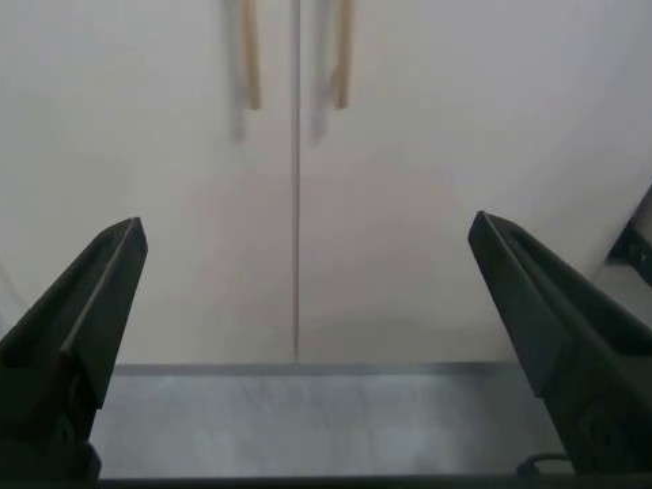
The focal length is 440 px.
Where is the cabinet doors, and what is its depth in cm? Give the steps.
Position in the image: (428, 204)
Opposite edges: (302, 182), (651, 182)
Apparent span = 651 − 302 = 349 px
True span ≈ 39.3 cm
Distance = focal length × true span ÷ apparent span = 440 × 39.3 ÷ 349 = 49.5 cm
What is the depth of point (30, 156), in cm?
45.7
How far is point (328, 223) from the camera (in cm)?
52.2
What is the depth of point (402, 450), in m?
0.73
